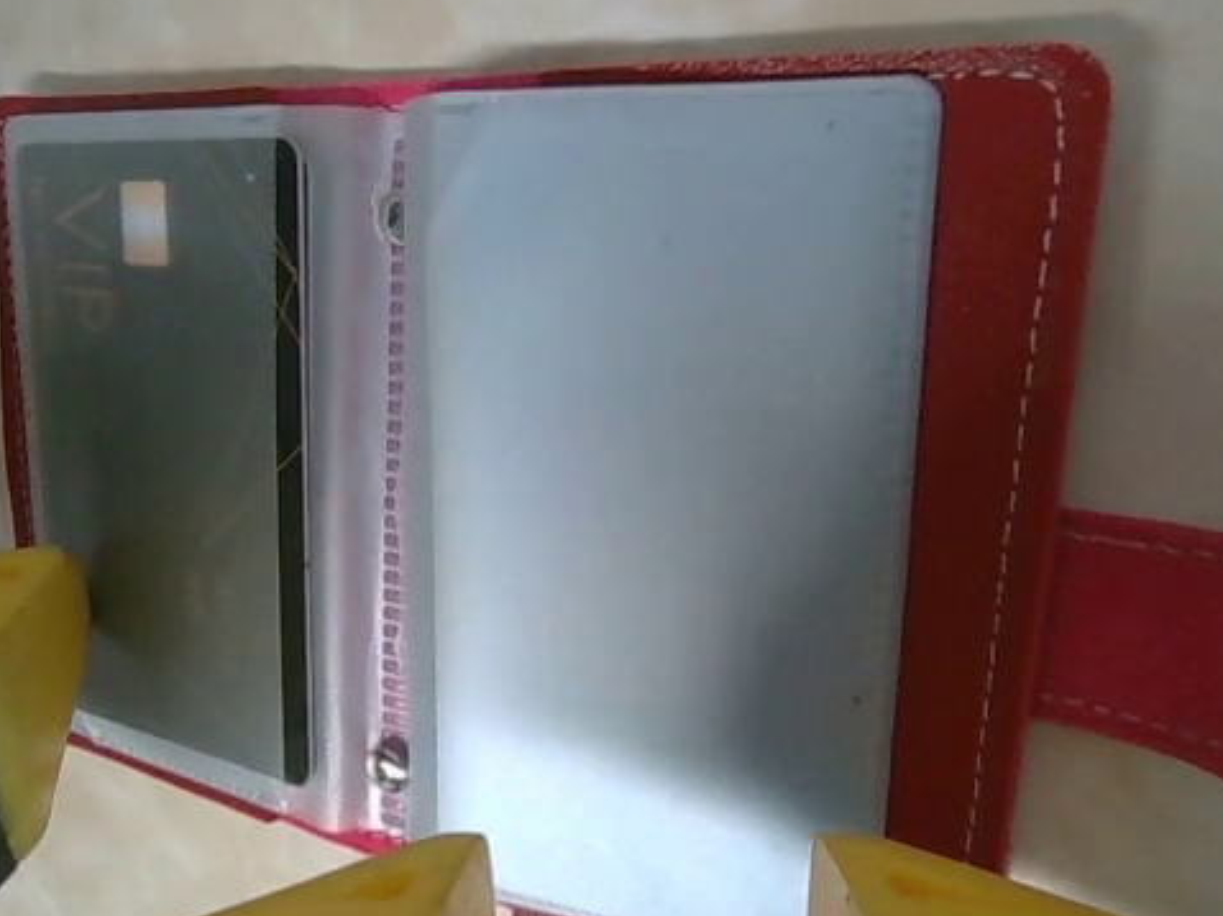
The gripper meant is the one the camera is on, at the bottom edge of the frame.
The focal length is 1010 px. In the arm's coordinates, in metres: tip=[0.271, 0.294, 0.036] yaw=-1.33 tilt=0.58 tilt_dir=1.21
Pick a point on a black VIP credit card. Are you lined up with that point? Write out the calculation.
Black VIP credit card: at (175, 466)
Spot straight below the gripper: (735, 803)
Gap right in the picture ≈ -0.083 m
Gap up in the picture ≈ 0.034 m
Picture right, in the arm's axes = (cos(yaw), sin(yaw)) = (cos(-1.33), sin(-1.33)) = (0.238, -0.971)
Picture up, in the arm's axes = (-sin(yaw), cos(yaw)) = (0.971, 0.238)
Move = gap right · picture right + gap up · picture up = -0.083 · (0.238, -0.971) + 0.034 · (0.971, 0.238) = (0.013, 0.089) m
Goal = tip + move = (0.271, 0.294) + (0.013, 0.089) = (0.284, 0.383) m
Distance to move = √(0.013² + 0.089²) = 0.090 m
Lined up (within 0.02 m)? 0.090 ≥ 0.02, so no
